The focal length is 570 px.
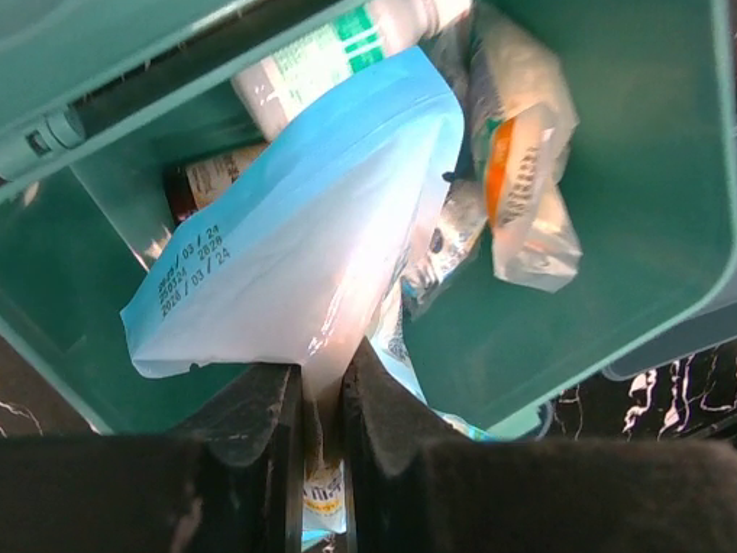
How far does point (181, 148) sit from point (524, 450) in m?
0.237

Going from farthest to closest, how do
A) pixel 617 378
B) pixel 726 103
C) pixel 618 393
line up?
pixel 618 393
pixel 617 378
pixel 726 103

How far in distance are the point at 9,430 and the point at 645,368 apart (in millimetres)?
379

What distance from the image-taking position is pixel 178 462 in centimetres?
3.3

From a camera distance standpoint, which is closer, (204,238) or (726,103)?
(204,238)

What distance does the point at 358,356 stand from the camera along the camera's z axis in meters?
0.112

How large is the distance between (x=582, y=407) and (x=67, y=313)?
0.367 m

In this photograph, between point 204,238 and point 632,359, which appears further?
point 632,359

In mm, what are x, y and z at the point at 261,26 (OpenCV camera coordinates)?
(-25, -59, 131)

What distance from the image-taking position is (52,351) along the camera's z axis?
5.88 inches

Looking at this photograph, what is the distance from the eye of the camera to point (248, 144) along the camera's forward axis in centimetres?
24.9

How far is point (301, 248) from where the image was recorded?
0.366 ft

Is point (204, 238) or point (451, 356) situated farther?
point (451, 356)

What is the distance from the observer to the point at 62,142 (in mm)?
126

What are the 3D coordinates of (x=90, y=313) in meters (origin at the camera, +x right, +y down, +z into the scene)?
(-0.092, 0.012, 0.182)

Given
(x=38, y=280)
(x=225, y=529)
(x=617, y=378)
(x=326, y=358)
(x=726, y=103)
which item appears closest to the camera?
(x=225, y=529)

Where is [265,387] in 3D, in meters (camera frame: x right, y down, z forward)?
(-0.017, 0.018, 0.095)

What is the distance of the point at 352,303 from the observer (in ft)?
0.373

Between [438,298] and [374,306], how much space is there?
0.556ft

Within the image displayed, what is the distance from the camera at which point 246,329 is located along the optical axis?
117 millimetres

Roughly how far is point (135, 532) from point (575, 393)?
1.390ft

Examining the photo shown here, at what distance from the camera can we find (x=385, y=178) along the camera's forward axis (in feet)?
0.357

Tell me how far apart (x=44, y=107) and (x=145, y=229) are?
5.15 inches
